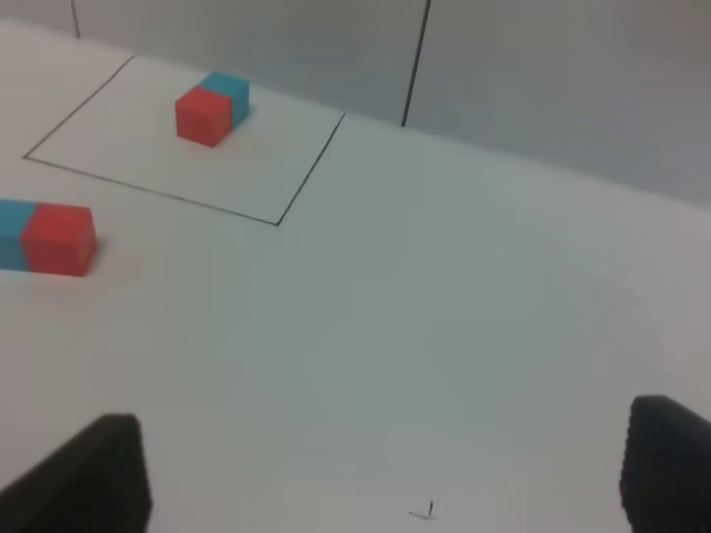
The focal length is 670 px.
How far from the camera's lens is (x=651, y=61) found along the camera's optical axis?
0.654m

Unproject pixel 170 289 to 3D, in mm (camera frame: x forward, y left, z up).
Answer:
(534, 147, -17)

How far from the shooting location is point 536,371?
1.728ft

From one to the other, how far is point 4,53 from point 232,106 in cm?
27.0

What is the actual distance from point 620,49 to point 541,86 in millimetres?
81

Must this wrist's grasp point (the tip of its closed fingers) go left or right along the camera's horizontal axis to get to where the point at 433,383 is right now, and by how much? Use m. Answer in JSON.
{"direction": "right", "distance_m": 0.054}

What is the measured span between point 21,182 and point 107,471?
570 mm

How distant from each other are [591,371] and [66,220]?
0.425 metres

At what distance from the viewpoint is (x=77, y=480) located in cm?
9.4

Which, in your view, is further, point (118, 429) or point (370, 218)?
point (370, 218)

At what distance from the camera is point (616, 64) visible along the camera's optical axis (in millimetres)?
666

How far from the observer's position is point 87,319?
0.502m

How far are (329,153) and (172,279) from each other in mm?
240

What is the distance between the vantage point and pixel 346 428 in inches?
18.20

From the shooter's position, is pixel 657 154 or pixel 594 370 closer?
pixel 594 370

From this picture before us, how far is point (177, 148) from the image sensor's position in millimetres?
674

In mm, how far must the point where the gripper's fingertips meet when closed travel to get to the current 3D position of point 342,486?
328

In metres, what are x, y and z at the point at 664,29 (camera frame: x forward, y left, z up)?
(0.631, -0.283, 0.220)

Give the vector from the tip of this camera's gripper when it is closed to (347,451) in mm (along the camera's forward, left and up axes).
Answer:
(329, 10, -92)

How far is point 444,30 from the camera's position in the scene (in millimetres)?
688

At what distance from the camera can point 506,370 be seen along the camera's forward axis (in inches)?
20.59

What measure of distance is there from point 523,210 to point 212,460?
0.405 m

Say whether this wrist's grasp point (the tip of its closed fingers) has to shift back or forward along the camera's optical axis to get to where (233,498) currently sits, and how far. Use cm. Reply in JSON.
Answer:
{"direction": "forward", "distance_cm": 29.4}

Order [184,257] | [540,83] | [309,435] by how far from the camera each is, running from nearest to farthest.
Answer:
[309,435] < [184,257] < [540,83]

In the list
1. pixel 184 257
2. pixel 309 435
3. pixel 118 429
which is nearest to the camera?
pixel 118 429

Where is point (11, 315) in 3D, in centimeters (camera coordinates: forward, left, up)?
(49.6, 25.1, -3.5)

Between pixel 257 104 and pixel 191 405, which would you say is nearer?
pixel 191 405
